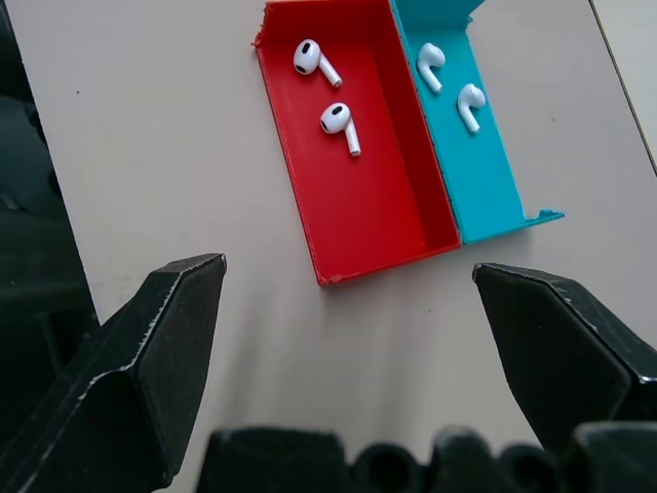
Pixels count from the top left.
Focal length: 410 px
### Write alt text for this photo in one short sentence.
A gripper hovers over a pale table where white earbuds lie in a red tray and a blue tray.

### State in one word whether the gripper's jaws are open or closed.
Open

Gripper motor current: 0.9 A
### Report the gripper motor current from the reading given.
It is 0.9 A.

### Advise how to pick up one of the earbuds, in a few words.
Grip the stem gently.

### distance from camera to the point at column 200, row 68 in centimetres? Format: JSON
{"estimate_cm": 22.0}

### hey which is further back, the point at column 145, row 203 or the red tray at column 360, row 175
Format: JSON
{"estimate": "red tray at column 360, row 175"}

